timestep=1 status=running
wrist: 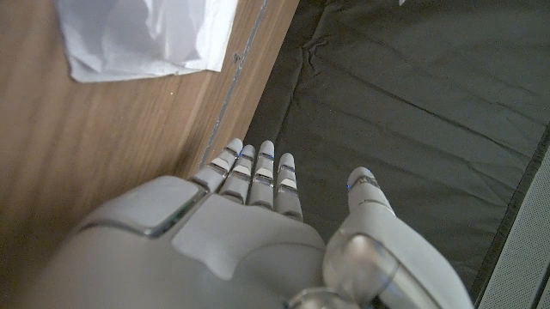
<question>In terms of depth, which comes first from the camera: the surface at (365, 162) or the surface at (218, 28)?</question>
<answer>The surface at (218, 28).</answer>
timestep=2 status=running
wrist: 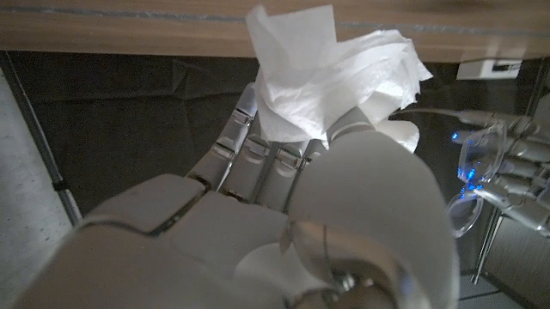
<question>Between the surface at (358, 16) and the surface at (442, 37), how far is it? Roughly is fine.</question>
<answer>21 centimetres.</answer>
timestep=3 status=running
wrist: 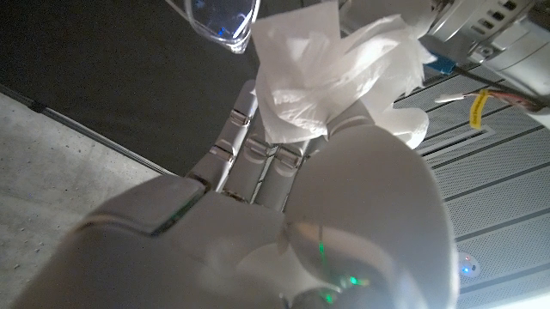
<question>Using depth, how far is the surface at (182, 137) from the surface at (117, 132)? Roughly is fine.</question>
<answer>20 centimetres.</answer>
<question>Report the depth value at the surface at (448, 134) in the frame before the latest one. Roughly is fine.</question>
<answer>64 centimetres.</answer>
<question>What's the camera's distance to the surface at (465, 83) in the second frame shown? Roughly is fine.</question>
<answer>59 centimetres.</answer>
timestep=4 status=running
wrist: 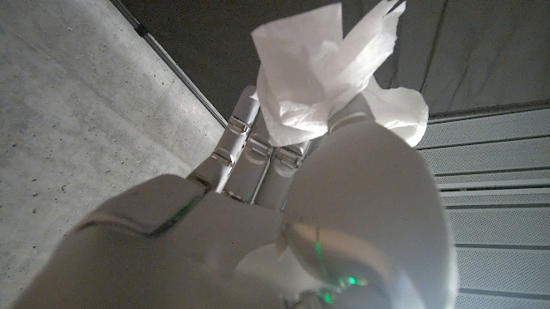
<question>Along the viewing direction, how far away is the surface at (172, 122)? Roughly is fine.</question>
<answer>67 centimetres.</answer>
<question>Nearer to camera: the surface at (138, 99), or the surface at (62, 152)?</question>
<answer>The surface at (62, 152).</answer>
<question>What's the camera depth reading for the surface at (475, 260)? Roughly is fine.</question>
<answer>86 centimetres.</answer>
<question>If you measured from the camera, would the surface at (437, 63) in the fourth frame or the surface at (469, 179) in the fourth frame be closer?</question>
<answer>The surface at (437, 63) in the fourth frame.</answer>
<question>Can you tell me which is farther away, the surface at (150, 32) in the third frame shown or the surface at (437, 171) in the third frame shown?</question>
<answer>The surface at (437, 171) in the third frame shown.</answer>
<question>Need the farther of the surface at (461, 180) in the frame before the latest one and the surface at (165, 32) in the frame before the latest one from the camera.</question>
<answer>The surface at (461, 180) in the frame before the latest one.</answer>
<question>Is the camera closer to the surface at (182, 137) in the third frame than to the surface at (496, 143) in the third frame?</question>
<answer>Yes.</answer>
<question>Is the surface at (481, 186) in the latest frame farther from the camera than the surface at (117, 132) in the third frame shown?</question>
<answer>Yes.</answer>
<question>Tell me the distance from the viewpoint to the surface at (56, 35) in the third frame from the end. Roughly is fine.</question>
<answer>31 centimetres.</answer>
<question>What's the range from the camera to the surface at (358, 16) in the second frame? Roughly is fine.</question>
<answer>26 centimetres.</answer>
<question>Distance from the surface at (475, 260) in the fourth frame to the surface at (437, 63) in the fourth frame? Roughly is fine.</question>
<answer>87 centimetres.</answer>
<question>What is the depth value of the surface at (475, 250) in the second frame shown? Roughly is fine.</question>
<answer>83 centimetres.</answer>
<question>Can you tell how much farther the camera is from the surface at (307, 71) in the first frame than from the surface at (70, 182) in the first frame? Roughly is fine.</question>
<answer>41 centimetres.</answer>
